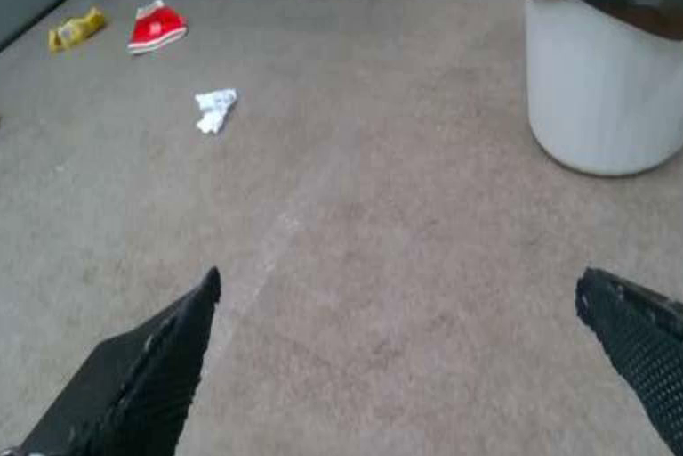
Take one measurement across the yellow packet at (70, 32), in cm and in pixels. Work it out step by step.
Real span ≈ 19.9 cm
Endpoints: (47, 44), (104, 16)
Apparent span = sqrt((104 - 47)^2 + (44 - 16)^2) = 64 px
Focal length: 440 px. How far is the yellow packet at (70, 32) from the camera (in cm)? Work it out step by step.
Distance = focal length * real span / apparent span = 440 * 19.9 / 64 = 136.8 cm
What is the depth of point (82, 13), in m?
1.559
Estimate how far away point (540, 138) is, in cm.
59.4
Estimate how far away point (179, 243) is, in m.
0.709
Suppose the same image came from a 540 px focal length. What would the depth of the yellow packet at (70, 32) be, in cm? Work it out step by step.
Distance = focal length * real span / apparent span = 540 * 19.9 / 64 = 167.9 cm
